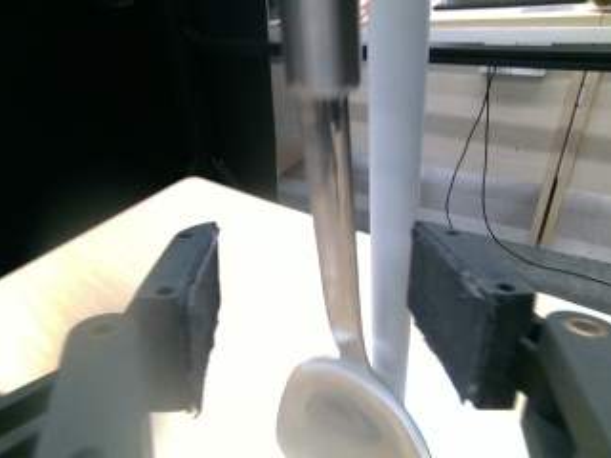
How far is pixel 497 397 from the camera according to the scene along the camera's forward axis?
7.9 cm

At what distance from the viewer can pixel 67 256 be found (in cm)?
57.2

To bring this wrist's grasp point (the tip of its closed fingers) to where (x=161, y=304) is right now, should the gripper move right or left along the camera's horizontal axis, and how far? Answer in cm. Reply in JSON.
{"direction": "left", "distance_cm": 2.7}

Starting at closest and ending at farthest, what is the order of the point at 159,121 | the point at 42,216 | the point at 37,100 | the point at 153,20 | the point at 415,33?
the point at 415,33, the point at 37,100, the point at 42,216, the point at 153,20, the point at 159,121

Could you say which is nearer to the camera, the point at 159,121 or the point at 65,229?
the point at 65,229

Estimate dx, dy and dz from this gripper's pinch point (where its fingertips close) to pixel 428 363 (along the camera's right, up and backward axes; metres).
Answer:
(0.104, -0.110, -0.252)

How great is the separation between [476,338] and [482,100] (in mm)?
1481

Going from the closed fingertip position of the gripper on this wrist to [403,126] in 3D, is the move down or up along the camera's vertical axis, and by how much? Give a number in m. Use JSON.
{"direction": "up", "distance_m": 0.041}

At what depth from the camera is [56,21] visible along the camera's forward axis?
3.927 ft

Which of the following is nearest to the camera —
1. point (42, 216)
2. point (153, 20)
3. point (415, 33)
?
point (415, 33)

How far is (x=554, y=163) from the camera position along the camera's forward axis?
136.7cm

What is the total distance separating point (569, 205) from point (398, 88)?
189.7cm

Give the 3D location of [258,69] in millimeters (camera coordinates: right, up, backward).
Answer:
(-154, 519, -1341)

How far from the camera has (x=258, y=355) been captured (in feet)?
1.31

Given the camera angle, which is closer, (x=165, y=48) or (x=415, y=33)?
(x=415, y=33)

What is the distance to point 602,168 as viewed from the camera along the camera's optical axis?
131.2 centimetres

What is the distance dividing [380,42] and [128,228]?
0.57 m

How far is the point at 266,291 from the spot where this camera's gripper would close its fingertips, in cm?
37.1

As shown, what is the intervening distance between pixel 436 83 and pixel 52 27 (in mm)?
1232

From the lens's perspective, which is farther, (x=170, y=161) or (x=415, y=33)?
(x=170, y=161)

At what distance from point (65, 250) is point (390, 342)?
1.799ft

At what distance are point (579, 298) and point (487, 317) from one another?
1.54 metres

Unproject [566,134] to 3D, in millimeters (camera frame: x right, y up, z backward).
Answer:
(787, 287, -1305)

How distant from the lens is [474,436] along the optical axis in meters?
0.31

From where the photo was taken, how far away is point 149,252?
22.11 inches

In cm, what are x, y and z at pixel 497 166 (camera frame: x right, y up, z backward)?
(65.7, 21.4, -146.9)

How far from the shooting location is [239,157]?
5.270 feet
